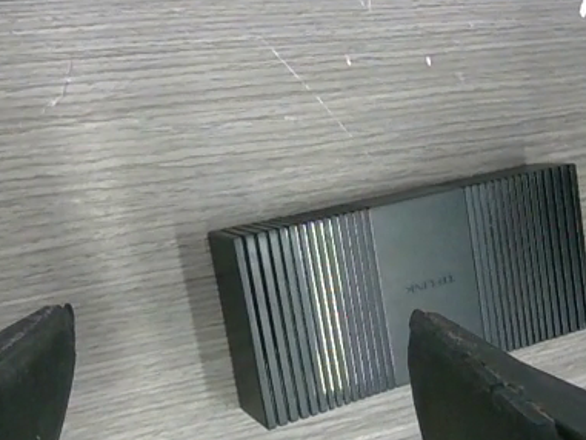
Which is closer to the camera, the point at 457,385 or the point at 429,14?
the point at 457,385

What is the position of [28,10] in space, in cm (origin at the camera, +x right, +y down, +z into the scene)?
(-8.5, -6.7, 20.9)

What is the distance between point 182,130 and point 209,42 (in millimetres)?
32

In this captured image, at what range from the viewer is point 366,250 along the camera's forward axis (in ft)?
0.747

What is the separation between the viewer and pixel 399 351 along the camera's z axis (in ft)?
0.766

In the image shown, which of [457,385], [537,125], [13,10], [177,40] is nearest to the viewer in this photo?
[457,385]

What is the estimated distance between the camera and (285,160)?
24.3 centimetres

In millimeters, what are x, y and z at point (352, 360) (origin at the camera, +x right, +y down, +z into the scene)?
(20, 48, 228)

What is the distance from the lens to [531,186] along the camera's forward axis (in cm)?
25.1

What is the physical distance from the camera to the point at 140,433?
0.226 meters

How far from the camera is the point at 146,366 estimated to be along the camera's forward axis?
227 mm

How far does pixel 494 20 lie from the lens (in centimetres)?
27.5

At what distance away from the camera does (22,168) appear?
0.688 feet

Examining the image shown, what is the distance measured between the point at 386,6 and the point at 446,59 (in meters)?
0.032

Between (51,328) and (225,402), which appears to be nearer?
(51,328)

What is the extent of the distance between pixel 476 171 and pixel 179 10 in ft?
0.435

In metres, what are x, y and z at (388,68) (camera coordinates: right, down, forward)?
(0.036, -0.057, 0.258)

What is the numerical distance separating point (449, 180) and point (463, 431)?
170 mm

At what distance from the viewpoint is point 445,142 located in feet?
0.881

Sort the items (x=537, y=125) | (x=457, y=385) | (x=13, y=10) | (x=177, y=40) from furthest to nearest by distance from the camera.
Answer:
(x=537, y=125)
(x=177, y=40)
(x=13, y=10)
(x=457, y=385)

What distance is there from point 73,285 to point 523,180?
0.541ft

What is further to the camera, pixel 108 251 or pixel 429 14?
pixel 429 14

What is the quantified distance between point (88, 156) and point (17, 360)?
0.385 feet
